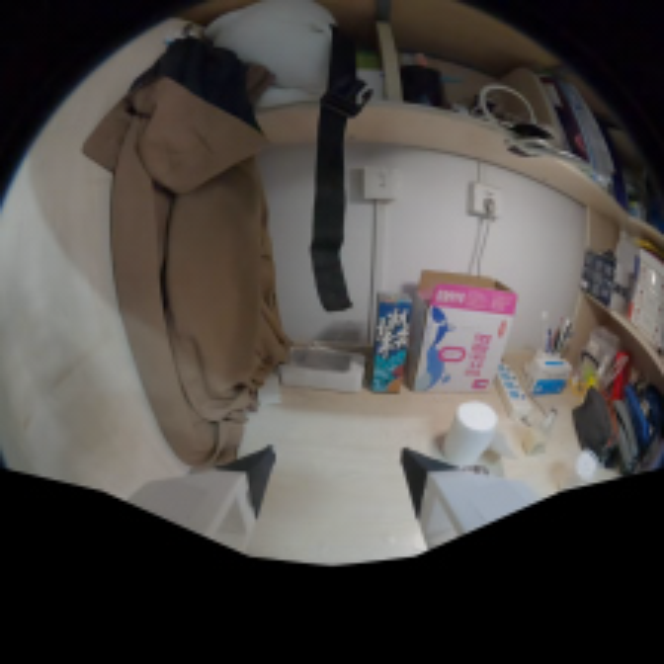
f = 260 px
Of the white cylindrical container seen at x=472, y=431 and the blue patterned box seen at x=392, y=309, the white cylindrical container is less tall.
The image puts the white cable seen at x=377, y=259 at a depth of 65.9 centimetres.
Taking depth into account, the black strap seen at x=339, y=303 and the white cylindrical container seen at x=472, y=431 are 30.4 centimetres apart.
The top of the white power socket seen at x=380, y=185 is 51.7 centimetres above the tabletop.
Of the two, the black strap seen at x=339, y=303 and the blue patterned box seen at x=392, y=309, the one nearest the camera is the black strap.
